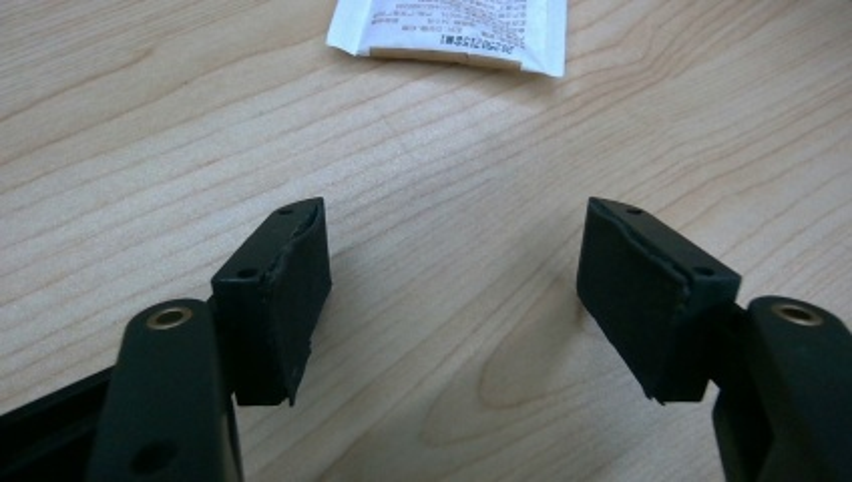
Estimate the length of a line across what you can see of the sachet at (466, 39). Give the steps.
Real size ≈ 7.0 cm
Edges: (326, 39), (565, 39)
Size in pixels = 565 - 326 = 239 px
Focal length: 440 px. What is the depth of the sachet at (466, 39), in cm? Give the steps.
Depth = focal length × real size / size in pixels = 440 × 7.0 / 239 = 12.9 cm
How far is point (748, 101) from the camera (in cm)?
13.0
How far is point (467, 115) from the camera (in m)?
0.124
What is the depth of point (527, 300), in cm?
10.7
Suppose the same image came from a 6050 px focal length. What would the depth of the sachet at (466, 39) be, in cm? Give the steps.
Depth = focal length × real size / size in pixels = 6050 × 7.0 / 239 = 177.2 cm
